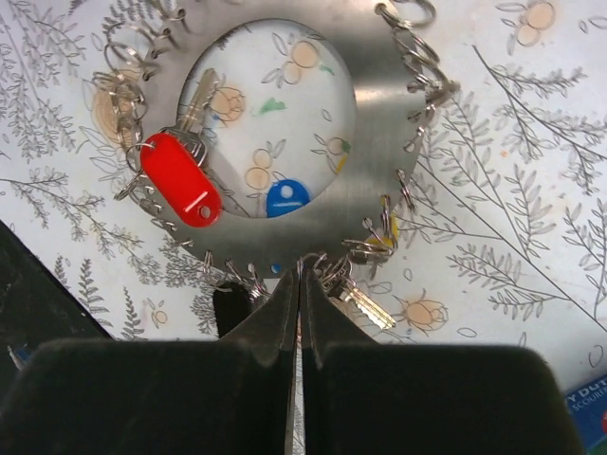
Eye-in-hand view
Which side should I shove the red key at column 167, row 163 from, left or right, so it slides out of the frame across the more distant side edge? Left.
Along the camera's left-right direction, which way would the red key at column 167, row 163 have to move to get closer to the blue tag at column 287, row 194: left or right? Right.
